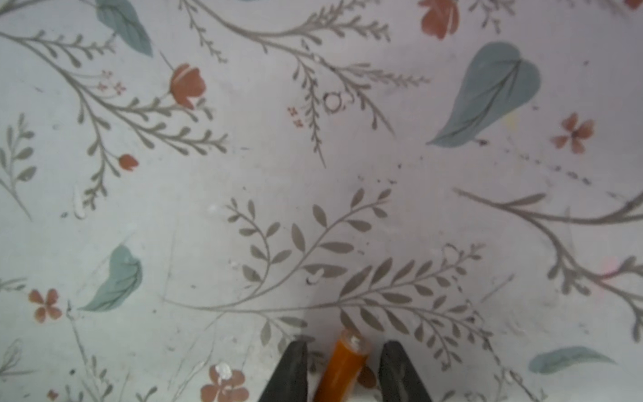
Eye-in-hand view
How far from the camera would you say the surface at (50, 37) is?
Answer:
Approximately 4.0 inches.
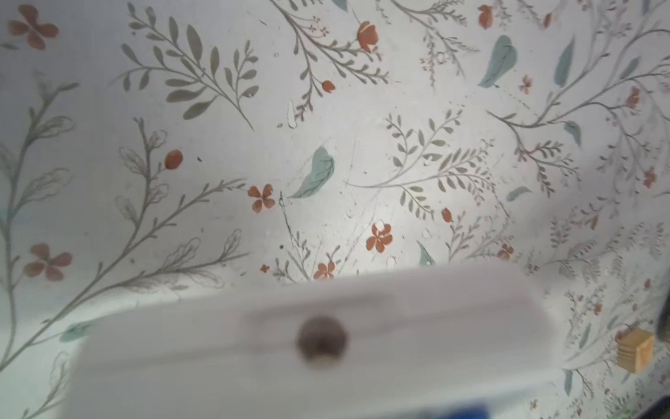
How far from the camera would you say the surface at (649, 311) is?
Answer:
Approximately 12.5 inches.
